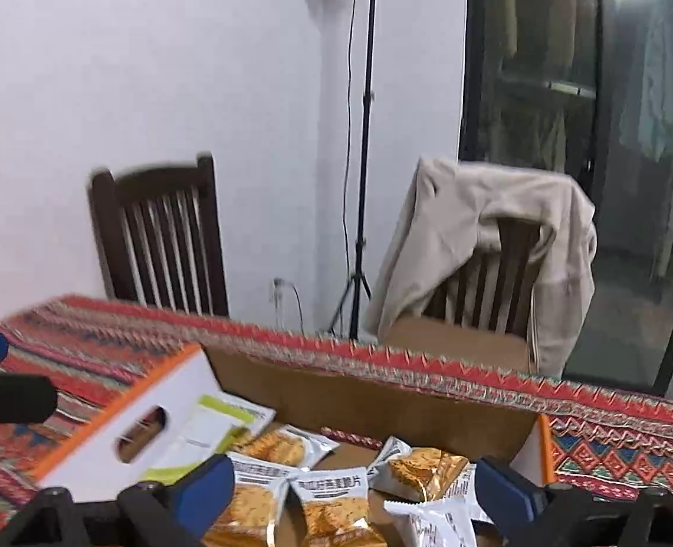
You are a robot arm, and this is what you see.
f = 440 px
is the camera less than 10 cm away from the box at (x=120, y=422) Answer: No.
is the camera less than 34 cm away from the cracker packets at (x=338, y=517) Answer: Yes.
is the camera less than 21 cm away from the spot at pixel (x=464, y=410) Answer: No.
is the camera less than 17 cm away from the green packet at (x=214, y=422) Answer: No.
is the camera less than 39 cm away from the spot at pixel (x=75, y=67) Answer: No.
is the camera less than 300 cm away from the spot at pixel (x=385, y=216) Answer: Yes.
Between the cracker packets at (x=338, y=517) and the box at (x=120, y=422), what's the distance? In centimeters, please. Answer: About 18 cm, straight-line.
